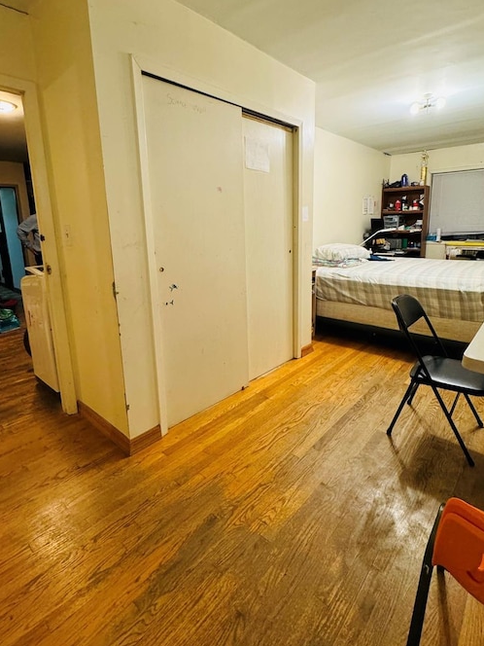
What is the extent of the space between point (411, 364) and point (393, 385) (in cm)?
46

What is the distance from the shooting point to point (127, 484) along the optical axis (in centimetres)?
172

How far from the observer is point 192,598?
48.5 inches

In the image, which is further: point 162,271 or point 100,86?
point 162,271

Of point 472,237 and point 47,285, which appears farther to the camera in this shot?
point 472,237

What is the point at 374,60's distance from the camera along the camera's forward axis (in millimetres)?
2274

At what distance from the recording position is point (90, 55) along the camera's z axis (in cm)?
137

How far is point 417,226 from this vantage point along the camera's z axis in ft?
16.7

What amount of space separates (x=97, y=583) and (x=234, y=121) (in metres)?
2.42

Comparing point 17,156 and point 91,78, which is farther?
point 17,156

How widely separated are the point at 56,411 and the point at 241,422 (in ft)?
4.29

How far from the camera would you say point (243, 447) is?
76.6 inches

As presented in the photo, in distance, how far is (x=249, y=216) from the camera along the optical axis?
2330mm

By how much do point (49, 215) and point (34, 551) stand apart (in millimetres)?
1701

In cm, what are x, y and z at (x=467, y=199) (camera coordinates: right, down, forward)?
(371, -204, 508)

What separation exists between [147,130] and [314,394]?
202 cm

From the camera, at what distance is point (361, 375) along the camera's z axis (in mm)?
2710

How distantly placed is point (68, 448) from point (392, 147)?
19.1ft

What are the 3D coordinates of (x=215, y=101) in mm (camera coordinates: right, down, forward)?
(-165, -1376, 1865)

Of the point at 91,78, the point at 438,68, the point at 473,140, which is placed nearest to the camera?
the point at 91,78

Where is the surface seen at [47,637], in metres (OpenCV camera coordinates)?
(-0.61, 0.98, 1.15)

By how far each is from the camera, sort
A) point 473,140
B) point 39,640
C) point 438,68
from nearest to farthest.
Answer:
point 39,640 → point 438,68 → point 473,140

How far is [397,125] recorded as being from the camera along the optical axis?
3.83 meters
